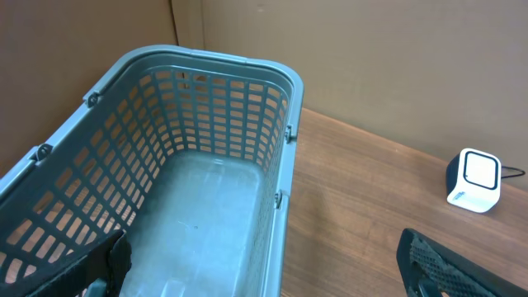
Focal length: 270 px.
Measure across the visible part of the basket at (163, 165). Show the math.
True size ~ 30.0 cm
Edge pixels: (20, 160), (291, 181)
Apparent size = sqrt((291 - 20)**2 + (181 - 160)**2) = 272 px
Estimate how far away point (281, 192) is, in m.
0.291
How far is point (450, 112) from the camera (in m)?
0.654
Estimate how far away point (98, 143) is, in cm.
38.9
